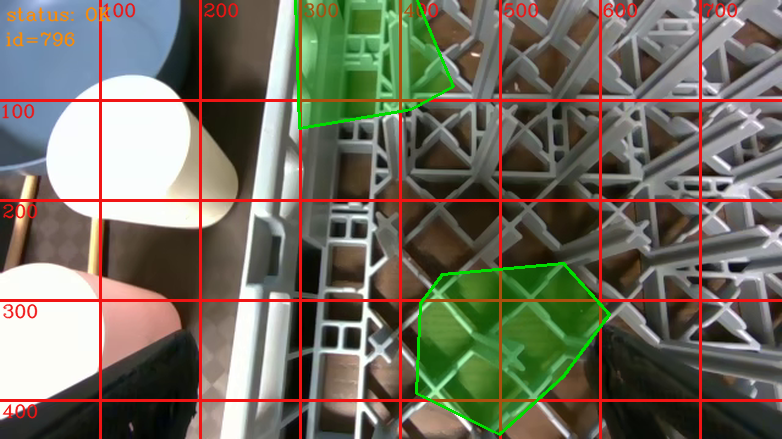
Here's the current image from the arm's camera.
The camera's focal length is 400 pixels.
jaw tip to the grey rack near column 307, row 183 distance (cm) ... 13.8
